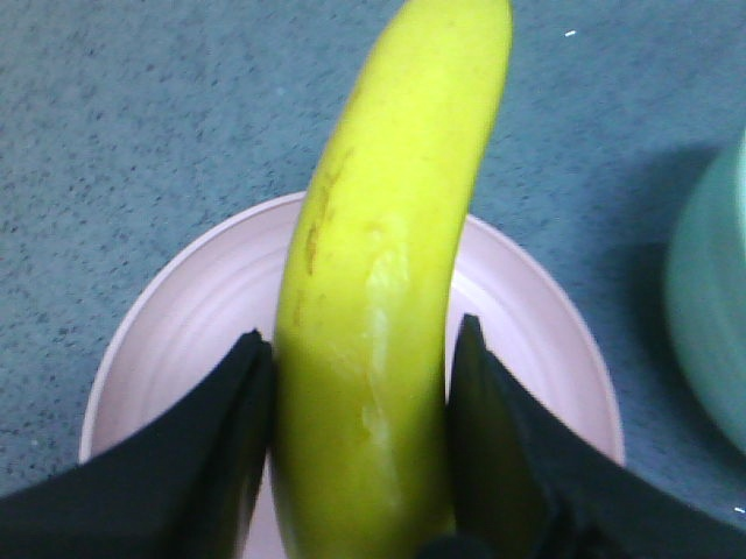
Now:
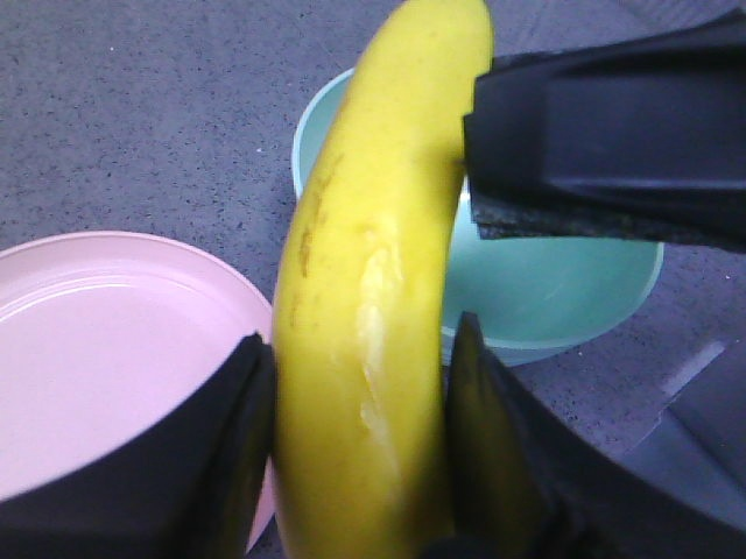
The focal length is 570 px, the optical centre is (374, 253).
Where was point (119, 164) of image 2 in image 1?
hidden
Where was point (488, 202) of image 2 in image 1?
moved
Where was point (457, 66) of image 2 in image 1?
moved
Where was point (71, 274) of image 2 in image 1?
hidden
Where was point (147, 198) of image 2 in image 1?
hidden
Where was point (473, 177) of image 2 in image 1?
moved
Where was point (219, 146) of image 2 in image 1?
[531, 117]
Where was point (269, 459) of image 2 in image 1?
on the gripper
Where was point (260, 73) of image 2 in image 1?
[584, 37]
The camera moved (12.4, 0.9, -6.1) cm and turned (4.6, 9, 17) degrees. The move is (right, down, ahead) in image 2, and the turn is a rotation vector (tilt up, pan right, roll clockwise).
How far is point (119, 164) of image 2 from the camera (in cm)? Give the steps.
Match in image 1: hidden, so can't triangulate
Estimated depth ≈ 37.9 cm
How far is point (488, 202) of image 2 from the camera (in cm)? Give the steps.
Match in image 1: it moved, so can't triangulate
Estimated depth ≈ 11.1 cm
